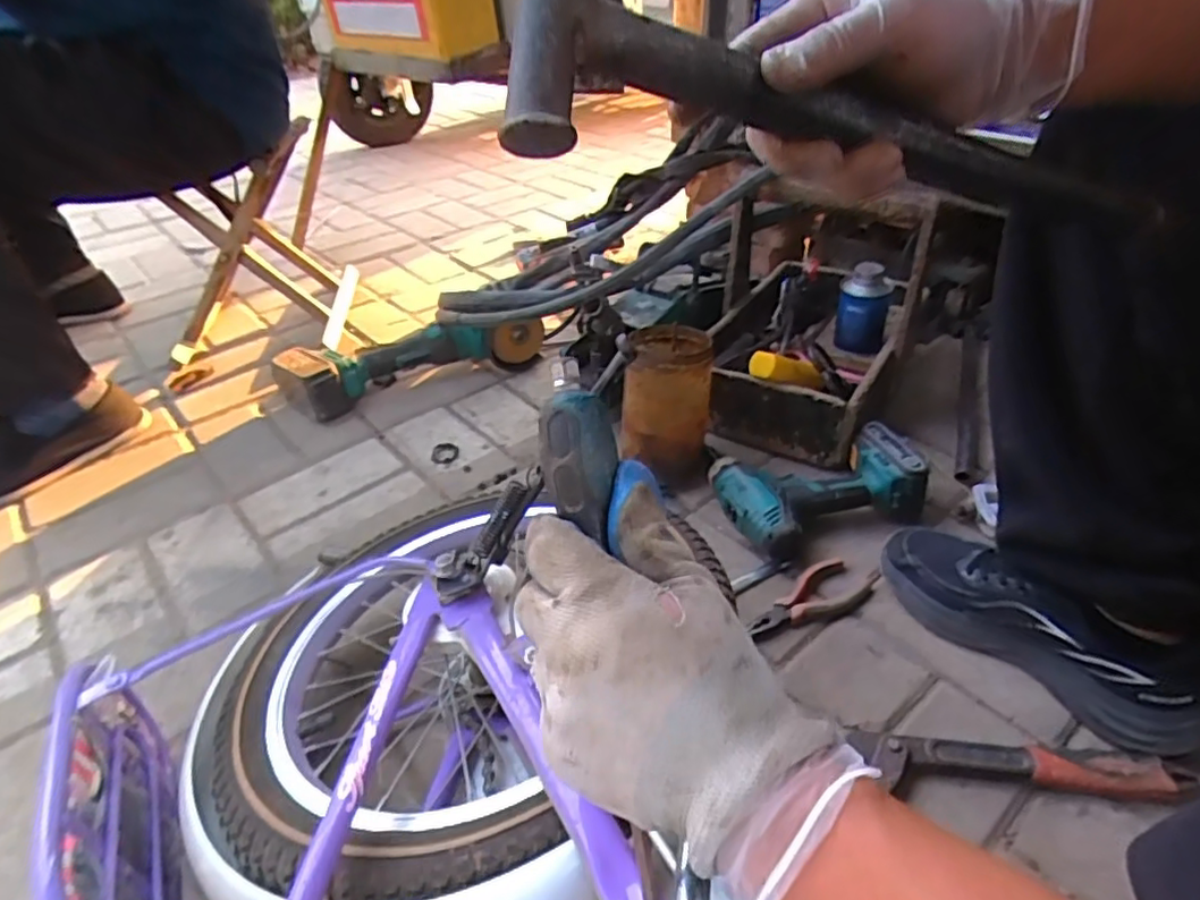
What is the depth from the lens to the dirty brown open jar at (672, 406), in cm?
82.2
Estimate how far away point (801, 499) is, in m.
0.737
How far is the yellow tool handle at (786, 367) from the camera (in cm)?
81.8
